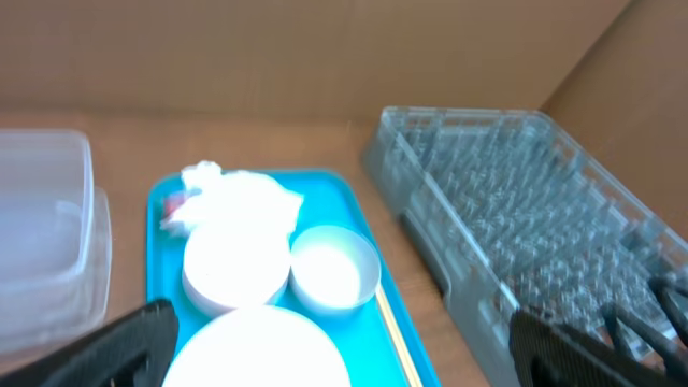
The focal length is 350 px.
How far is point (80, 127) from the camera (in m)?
0.52
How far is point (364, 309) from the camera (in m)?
0.47
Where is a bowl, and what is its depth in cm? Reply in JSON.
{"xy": [335, 259], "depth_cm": 49.5}
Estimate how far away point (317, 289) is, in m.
0.46
